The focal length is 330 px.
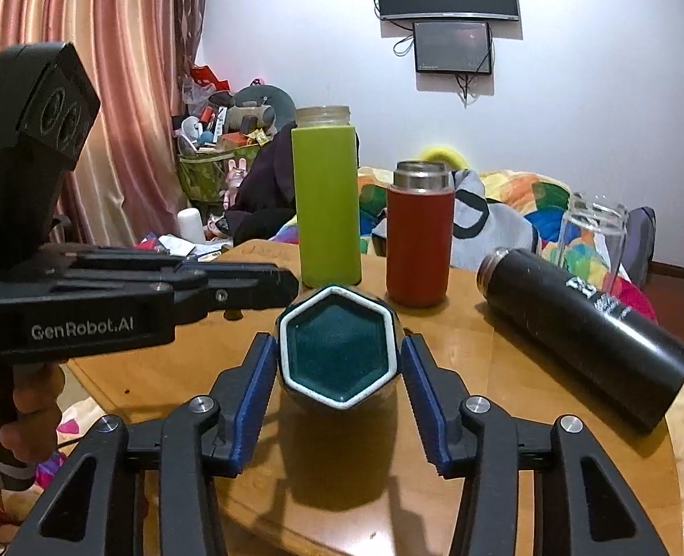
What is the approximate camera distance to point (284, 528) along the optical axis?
0.124 meters

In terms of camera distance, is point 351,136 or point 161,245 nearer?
point 351,136

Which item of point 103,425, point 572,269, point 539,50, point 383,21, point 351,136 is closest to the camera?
point 103,425

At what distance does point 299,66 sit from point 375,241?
5.395ft

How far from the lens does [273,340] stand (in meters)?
0.116

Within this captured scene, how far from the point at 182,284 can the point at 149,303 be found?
21 millimetres

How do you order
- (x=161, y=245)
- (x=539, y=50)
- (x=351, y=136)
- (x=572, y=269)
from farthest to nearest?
(x=539, y=50) > (x=161, y=245) > (x=351, y=136) > (x=572, y=269)

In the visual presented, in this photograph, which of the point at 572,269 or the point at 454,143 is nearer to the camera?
the point at 572,269

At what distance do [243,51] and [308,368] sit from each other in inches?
93.46

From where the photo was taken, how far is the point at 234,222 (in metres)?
1.045

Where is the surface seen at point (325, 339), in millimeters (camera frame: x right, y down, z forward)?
(-6, 23, 122)

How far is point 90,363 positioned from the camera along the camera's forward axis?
0.221m

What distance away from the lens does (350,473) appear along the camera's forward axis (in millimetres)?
154

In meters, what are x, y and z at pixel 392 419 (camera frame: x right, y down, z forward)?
(0.031, 0.087, 0.187)

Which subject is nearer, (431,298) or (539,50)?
(431,298)

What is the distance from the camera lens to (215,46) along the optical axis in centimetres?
181.1

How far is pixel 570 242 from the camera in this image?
0.236m

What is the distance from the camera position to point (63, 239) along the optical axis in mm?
1016

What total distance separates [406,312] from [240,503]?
0.216m

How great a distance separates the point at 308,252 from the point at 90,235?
67.41 inches

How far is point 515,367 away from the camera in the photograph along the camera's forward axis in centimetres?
21.8

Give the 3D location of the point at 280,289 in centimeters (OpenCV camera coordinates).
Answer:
(-2.8, 0.5, 15.1)

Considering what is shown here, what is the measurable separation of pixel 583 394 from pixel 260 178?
3.552 ft
